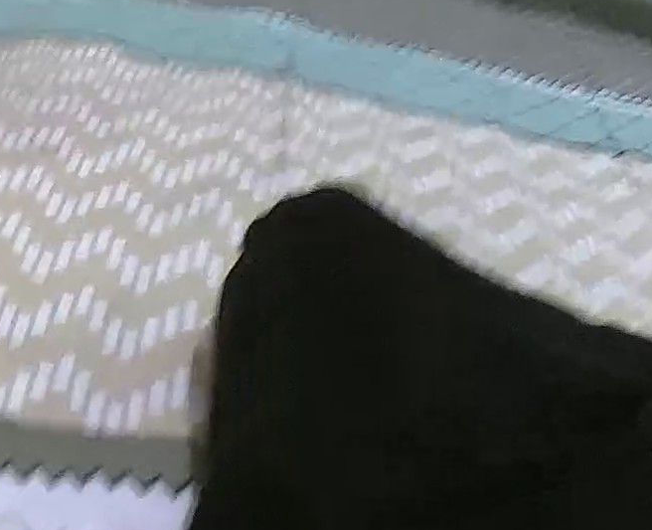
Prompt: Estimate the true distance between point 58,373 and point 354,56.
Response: Roughly 0.319m in a straight line.

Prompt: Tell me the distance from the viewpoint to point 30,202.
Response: I'd estimate 0.302m.

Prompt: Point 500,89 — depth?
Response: Maybe 0.504m.

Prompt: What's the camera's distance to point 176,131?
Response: 0.369m from the camera.

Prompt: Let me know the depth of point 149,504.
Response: About 0.209m from the camera.

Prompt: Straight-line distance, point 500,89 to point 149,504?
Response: Straight line: 0.390m.

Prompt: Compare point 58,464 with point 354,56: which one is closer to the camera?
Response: Pretty sure it's point 58,464.

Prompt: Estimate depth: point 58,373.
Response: It's roughly 0.239m from the lens.

